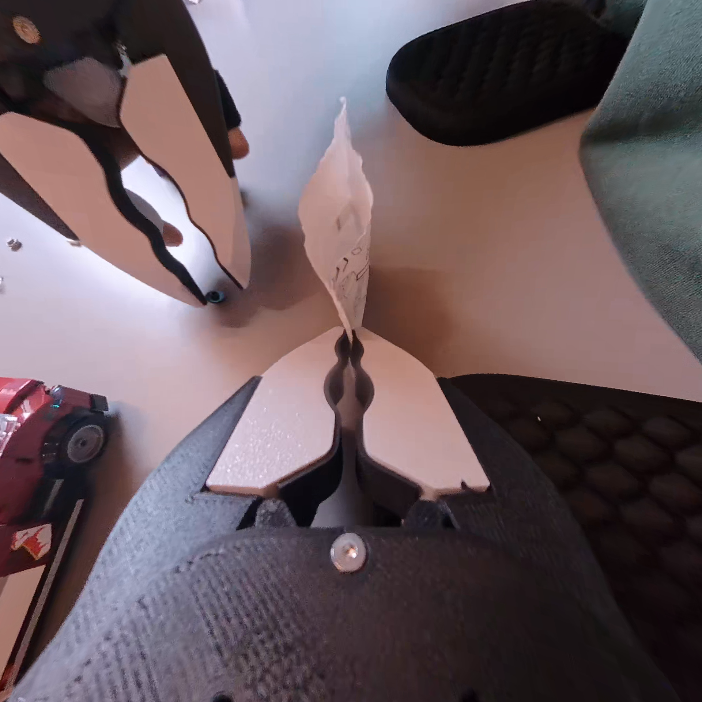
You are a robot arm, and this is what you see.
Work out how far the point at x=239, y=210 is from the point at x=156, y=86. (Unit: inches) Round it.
2
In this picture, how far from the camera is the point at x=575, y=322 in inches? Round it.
6
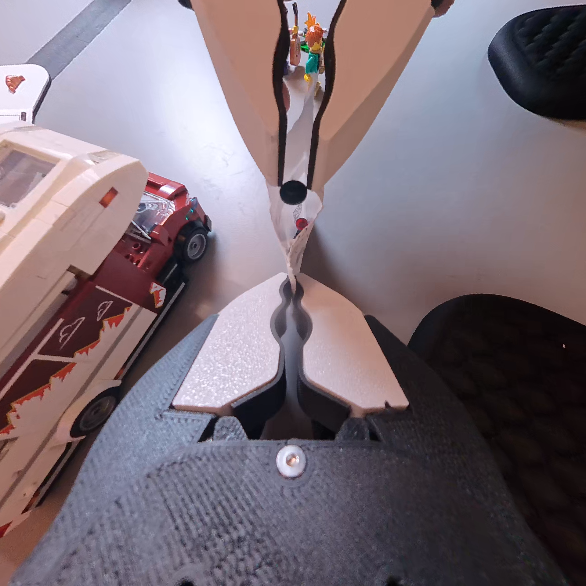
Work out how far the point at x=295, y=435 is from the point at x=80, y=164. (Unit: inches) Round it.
6
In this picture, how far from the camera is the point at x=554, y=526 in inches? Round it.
4
